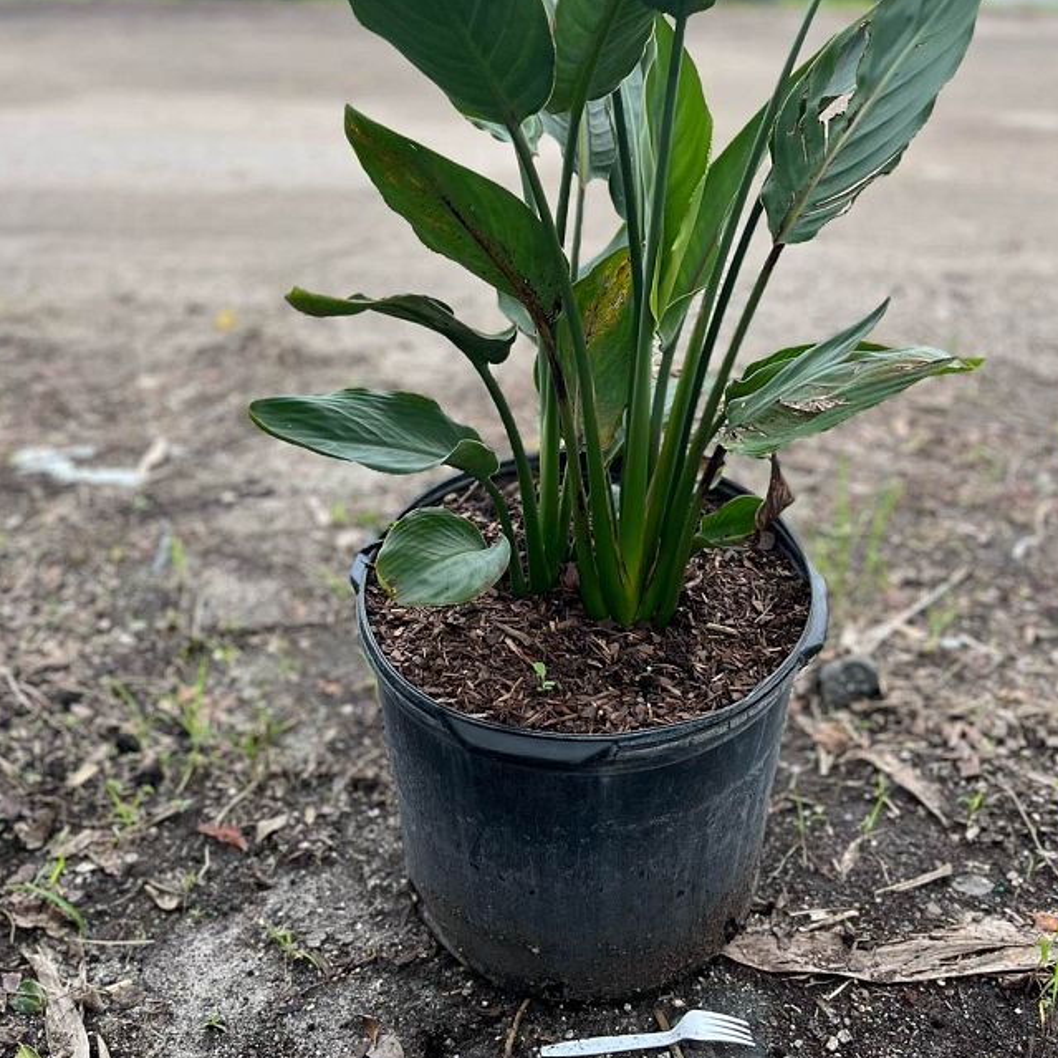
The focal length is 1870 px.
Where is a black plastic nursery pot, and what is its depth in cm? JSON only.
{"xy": [585, 825], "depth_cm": 152.8}
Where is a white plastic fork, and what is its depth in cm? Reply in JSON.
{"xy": [658, 1038], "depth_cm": 161.6}
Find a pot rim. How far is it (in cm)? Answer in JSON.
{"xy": [593, 739], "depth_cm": 147.5}
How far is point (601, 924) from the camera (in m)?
1.59
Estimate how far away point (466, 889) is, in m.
1.62
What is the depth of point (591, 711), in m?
1.56
